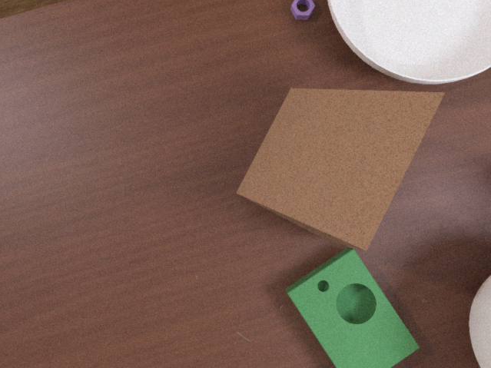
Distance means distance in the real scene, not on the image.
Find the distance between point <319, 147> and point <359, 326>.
about 13.4 centimeters
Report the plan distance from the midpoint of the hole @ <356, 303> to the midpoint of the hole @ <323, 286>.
about 2.7 centimeters
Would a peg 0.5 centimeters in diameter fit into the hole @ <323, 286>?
yep
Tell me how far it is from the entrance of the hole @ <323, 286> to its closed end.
about 0.7 centimeters
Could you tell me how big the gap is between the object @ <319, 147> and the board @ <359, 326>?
about 1.3 centimeters
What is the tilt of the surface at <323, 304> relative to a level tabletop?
about 0 degrees
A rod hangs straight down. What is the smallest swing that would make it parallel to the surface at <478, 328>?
about 11 degrees
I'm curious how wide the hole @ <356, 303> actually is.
about 2.9 centimeters
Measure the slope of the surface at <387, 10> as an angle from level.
about 0 degrees
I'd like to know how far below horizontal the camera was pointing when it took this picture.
about 86 degrees
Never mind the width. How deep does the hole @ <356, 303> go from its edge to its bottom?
about 1.5 centimeters
